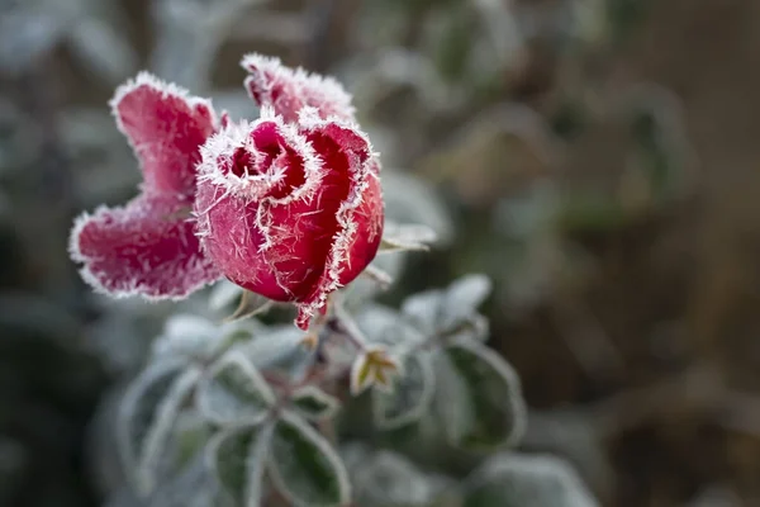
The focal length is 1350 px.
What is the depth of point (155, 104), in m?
0.25
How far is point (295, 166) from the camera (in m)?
0.21
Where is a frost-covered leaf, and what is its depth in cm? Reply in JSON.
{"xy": [152, 418], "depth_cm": 29.3}
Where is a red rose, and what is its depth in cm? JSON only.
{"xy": [238, 195], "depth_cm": 21.0}
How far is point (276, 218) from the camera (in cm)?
21.2
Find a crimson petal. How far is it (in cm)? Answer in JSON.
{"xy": [142, 250], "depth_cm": 24.8}
